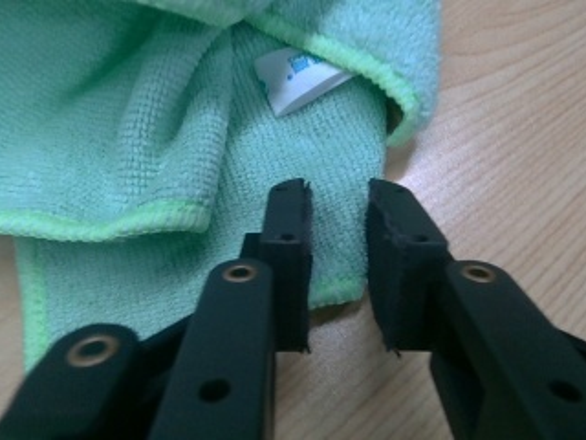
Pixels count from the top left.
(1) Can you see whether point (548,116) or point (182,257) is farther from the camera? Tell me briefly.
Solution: Point (548,116) sits farther back.
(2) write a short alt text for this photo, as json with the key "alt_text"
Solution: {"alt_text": "a black robot gripper over a crumpled green cloth with a white tag on a wood-grain surface"}
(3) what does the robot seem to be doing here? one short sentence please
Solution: it seems to be reaching for the cloth, maybe to pick it up or fold it.
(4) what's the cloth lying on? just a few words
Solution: a light wood-grain surface
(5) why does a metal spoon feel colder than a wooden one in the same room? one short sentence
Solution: metal conducts heat away from your hand faster than wood does.
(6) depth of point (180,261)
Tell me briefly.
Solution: It's 100 mm away.
